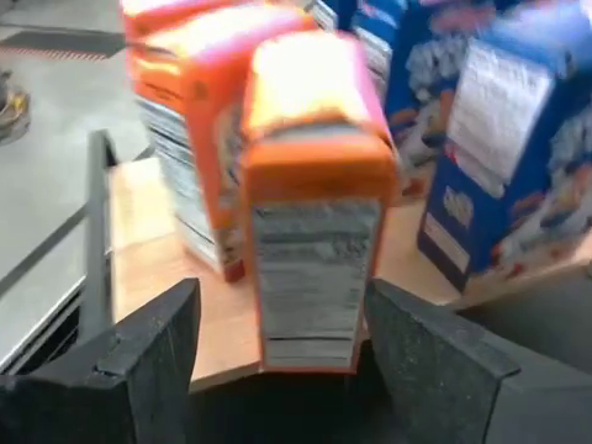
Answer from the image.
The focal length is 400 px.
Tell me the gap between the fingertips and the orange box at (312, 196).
3 cm.
